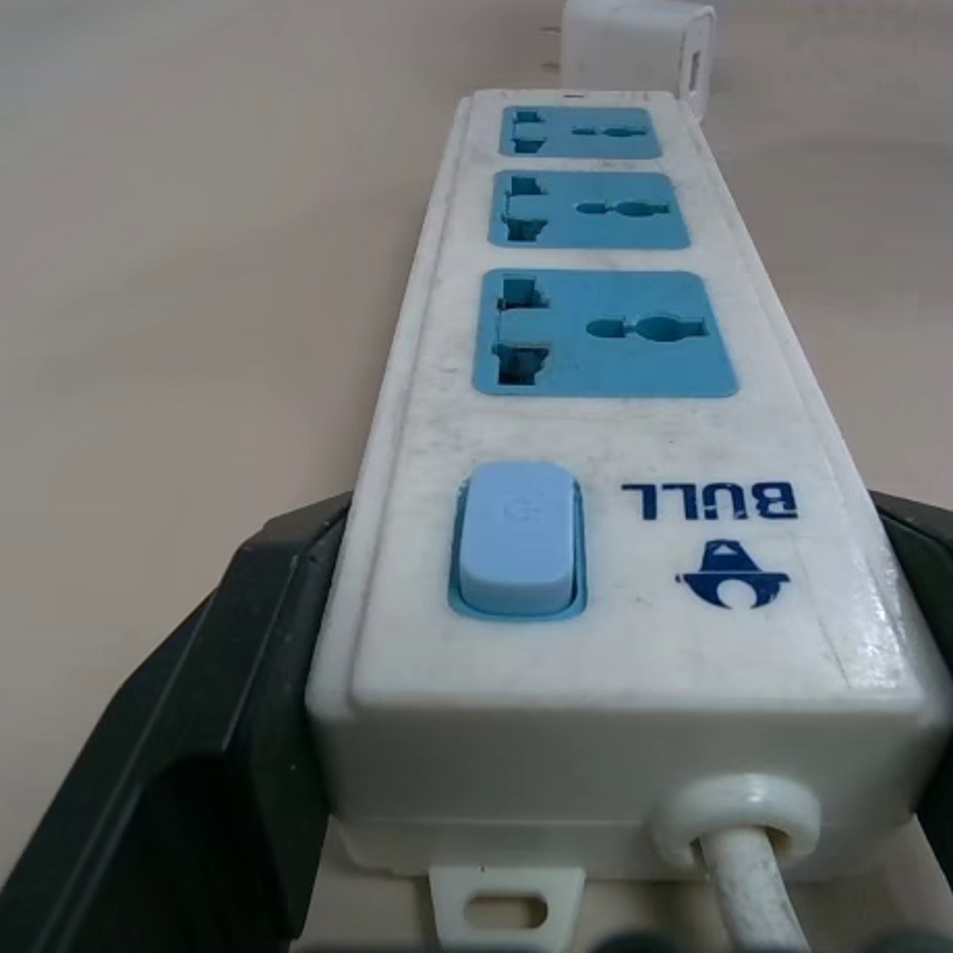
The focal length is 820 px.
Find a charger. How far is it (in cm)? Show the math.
Location: (639, 44)
Opposite edges: (560, 46), (710, 65)
Size in pixels = √((710 - 560)² + (65 - 46)²) = 151 px
Actual size ≈ 4.9 cm
Distance from the camera = focal length × actual size / size in pixels = 820 × 4.9 / 151 = 26.6 cm
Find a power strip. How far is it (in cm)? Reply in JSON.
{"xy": [612, 434], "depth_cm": 9.3}
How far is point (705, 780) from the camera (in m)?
0.072
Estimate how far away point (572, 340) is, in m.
0.110
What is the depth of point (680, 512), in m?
0.083
